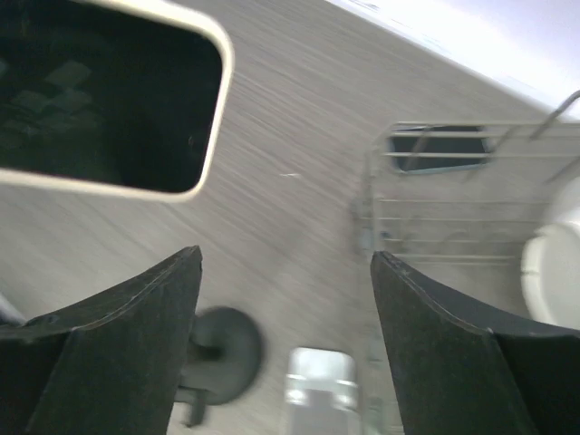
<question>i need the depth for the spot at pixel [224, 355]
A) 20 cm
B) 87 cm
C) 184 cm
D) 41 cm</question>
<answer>D</answer>
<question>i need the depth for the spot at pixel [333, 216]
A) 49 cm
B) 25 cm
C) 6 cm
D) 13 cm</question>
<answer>A</answer>
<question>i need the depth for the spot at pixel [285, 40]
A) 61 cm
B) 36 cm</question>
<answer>A</answer>
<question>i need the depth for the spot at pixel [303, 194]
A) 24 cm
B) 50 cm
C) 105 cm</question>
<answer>B</answer>
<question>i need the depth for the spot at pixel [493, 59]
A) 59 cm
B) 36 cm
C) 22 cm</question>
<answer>A</answer>
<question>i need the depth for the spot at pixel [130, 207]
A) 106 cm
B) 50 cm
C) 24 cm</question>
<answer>B</answer>
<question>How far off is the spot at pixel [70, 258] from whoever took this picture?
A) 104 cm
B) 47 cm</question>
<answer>B</answer>
